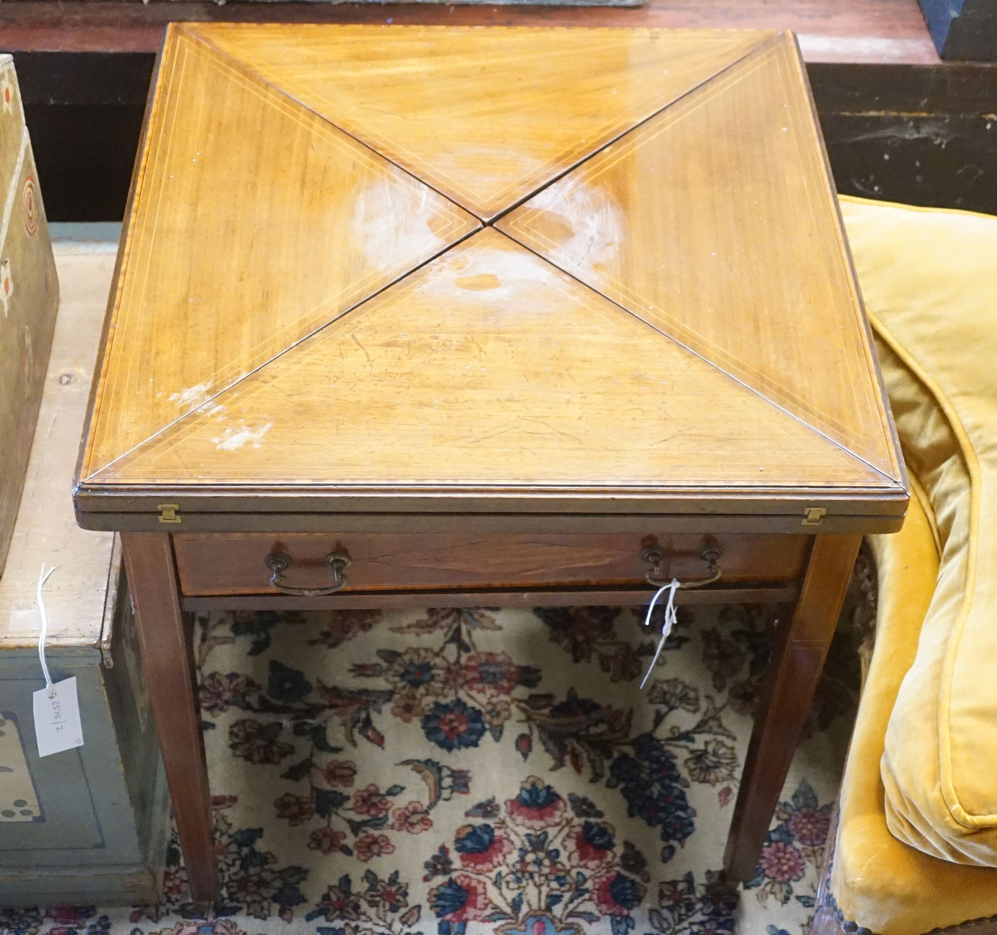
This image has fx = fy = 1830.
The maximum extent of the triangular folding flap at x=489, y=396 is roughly 0.51 m.
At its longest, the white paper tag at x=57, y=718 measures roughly 0.06 m.
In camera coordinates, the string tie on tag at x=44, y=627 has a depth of 1.35 m.
